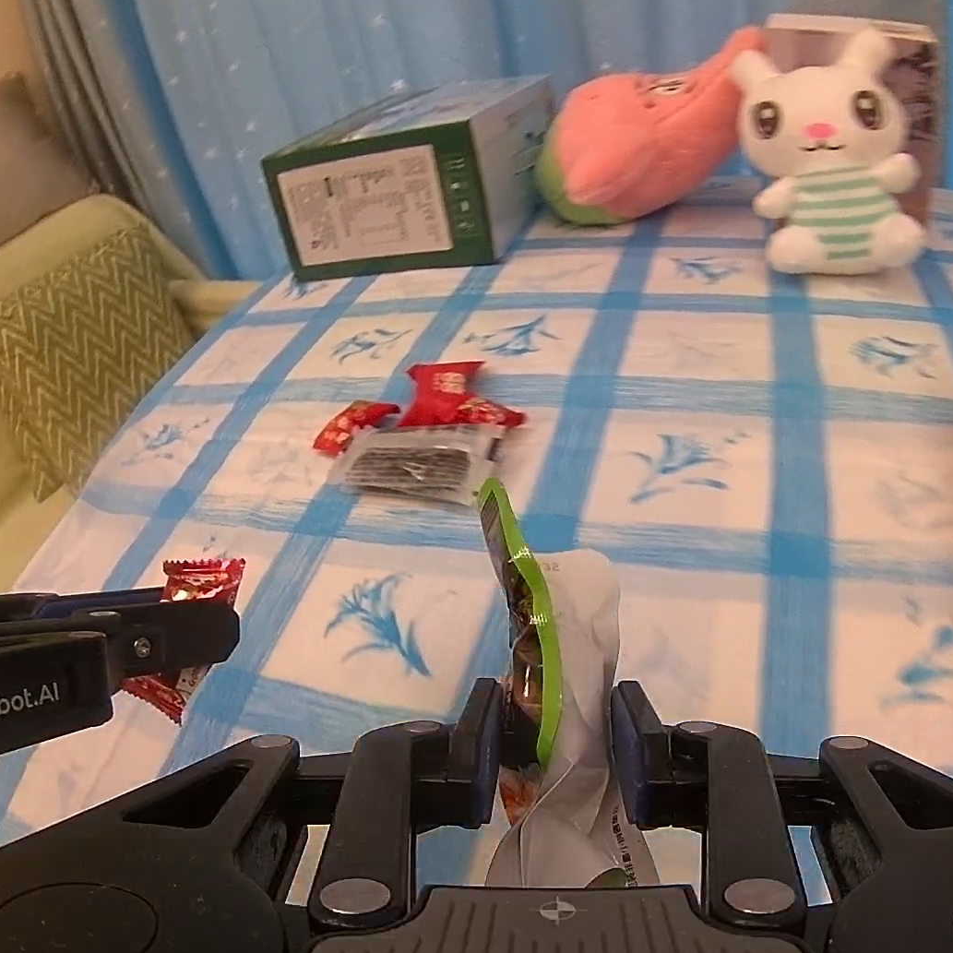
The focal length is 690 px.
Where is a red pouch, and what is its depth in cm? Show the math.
Location: (339, 429)
Edges: (315, 450), (382, 402)
Size in pixels = sqrt((382 - 315)^2 + (450 - 402)^2) = 82 px
Actual size: about 4.9 cm
Depth = focal length * actual size / size in pixels = 690 * 4.9 / 82 = 41.2 cm
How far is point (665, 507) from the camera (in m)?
0.325
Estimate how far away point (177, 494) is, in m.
0.393
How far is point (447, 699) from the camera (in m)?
0.268
